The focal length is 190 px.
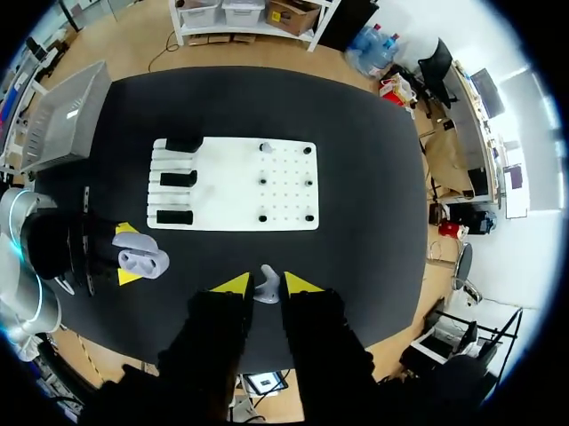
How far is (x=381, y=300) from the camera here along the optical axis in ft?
1.155

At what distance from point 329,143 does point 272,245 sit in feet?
0.722

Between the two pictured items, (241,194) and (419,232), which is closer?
(241,194)

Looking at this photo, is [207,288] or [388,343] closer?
[207,288]

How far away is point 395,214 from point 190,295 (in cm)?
45.4

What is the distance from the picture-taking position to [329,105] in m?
0.347

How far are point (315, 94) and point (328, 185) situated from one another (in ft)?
0.657

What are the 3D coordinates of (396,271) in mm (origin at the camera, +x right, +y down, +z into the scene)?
(294, 154, 363)

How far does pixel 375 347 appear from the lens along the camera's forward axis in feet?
3.784

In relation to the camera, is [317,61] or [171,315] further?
[317,61]

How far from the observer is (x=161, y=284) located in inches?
10.64

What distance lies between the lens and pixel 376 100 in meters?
0.380

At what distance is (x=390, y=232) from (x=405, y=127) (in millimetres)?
304

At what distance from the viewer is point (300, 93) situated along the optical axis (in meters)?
0.336

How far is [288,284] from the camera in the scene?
93mm

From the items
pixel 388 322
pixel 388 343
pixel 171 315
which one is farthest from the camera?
pixel 388 343

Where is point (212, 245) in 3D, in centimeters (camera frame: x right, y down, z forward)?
(-10.0, 6.3, 29.2)

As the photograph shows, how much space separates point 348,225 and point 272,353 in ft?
0.998

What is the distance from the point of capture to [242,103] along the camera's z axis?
1.033 feet

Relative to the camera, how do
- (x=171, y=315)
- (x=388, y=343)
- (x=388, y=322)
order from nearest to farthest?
(x=171, y=315) → (x=388, y=322) → (x=388, y=343)

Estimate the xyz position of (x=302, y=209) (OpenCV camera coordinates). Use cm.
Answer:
(5.0, 0.5, 31.7)

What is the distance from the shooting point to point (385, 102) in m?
0.388

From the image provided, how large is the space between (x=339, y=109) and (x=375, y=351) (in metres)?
1.917
